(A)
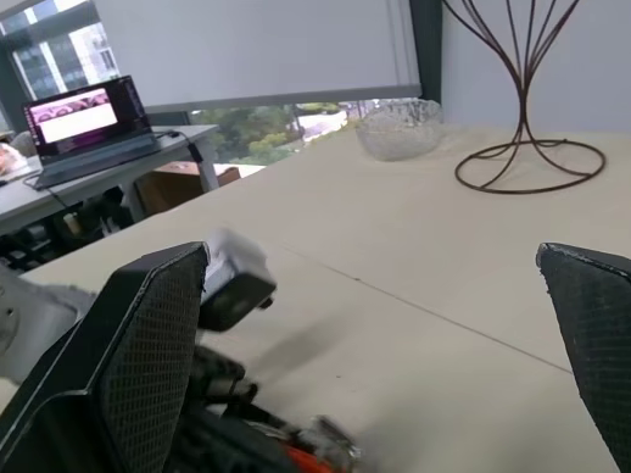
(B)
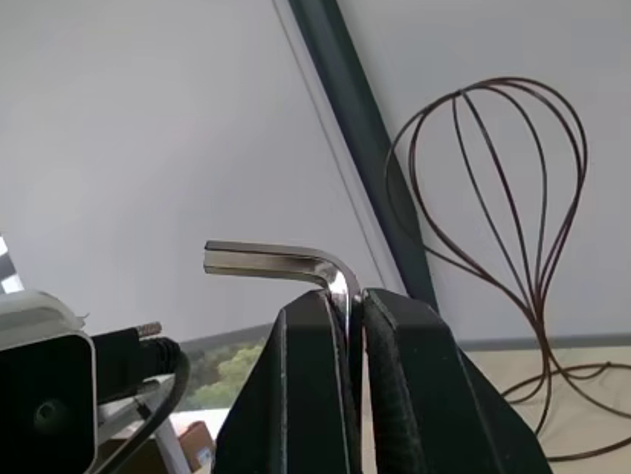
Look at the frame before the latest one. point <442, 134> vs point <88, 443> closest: Point <88, 443>
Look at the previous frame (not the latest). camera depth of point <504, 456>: 224 millimeters
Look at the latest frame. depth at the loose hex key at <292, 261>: 107 millimeters
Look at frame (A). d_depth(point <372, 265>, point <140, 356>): 344 millimeters
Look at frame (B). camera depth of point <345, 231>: 896 millimeters
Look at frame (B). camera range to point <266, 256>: 110 millimeters
